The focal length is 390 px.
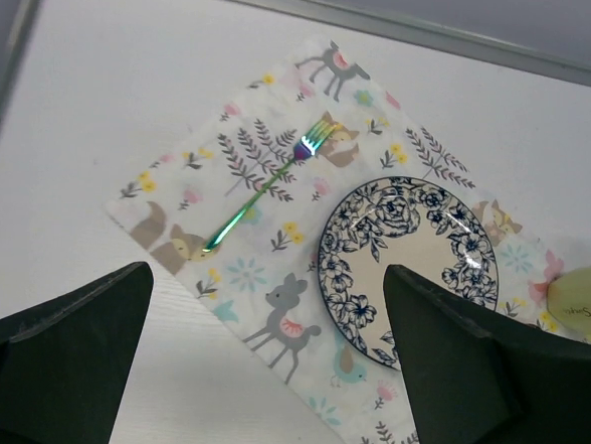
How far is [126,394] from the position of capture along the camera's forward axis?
0.36 m

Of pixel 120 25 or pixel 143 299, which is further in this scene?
pixel 120 25

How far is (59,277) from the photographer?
0.38m

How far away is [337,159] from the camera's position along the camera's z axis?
474mm

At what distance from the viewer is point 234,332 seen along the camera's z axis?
39.9 centimetres

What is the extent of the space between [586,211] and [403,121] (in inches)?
10.97

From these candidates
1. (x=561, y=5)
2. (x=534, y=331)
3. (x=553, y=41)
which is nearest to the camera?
(x=534, y=331)

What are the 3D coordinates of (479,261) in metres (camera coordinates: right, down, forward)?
(0.216, 0.046, 0.465)

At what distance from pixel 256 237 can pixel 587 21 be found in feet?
1.77

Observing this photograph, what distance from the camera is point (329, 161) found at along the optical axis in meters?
0.47

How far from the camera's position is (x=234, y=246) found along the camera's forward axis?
422mm

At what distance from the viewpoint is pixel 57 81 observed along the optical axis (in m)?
0.43

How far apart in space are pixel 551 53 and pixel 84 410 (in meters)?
0.74

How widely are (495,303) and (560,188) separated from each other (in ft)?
0.69

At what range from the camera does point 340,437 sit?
1.298 feet

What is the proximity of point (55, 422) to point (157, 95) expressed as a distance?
1.394 ft

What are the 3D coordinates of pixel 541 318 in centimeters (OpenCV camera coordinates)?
(29.7, 11.7, 47.9)

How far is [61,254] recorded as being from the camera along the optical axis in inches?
15.11

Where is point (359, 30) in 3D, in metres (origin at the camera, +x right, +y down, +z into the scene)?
(0.087, -0.261, 0.540)

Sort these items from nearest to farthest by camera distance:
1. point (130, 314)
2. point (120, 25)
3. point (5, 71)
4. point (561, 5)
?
point (130, 314) < point (5, 71) < point (120, 25) < point (561, 5)

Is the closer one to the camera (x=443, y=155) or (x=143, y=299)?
(x=143, y=299)

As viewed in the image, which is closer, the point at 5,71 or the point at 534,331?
the point at 534,331

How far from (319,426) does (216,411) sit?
0.10 m
